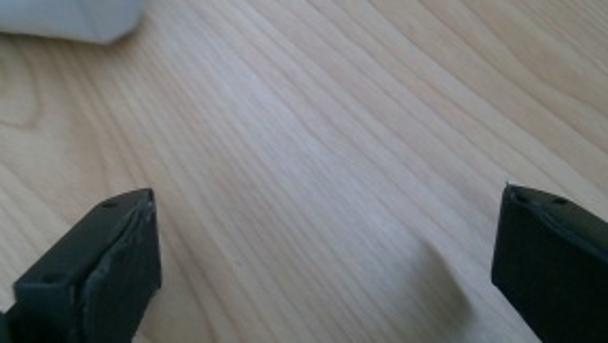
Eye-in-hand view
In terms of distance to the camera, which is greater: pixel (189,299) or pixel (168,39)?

pixel (168,39)

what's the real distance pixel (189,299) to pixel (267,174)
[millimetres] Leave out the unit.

36

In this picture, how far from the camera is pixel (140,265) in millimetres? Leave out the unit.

77

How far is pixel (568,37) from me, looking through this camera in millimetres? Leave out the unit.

148

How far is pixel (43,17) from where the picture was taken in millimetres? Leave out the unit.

102

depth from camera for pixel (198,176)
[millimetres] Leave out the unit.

114

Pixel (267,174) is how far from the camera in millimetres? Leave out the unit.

117

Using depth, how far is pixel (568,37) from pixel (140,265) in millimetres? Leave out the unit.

145

